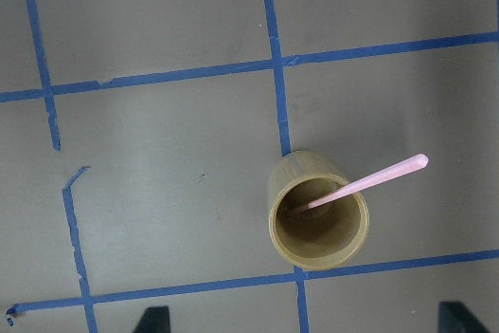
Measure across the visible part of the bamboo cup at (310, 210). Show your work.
Actual size ~ 8.0 cm
Endpoints: (269, 210), (367, 210)
Apparent size = 367 - 269 = 98 px
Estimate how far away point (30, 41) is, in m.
0.455
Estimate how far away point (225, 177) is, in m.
0.480
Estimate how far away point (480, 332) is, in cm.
12.3
